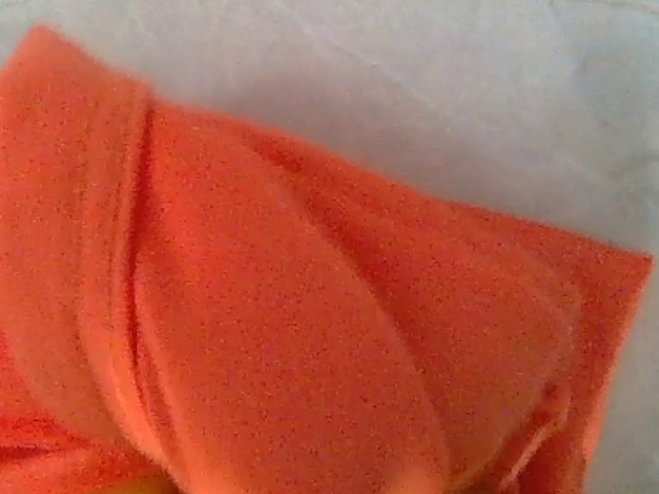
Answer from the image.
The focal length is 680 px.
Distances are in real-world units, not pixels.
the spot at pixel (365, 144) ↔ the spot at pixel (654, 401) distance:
0.048 m
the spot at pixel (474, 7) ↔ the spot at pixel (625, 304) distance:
0.040 m
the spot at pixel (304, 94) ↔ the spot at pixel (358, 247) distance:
0.024 m
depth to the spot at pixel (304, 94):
0.096 m
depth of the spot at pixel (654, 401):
0.085 m
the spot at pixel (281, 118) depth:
0.097 m
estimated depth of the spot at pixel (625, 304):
0.083 m
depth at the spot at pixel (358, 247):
0.087 m
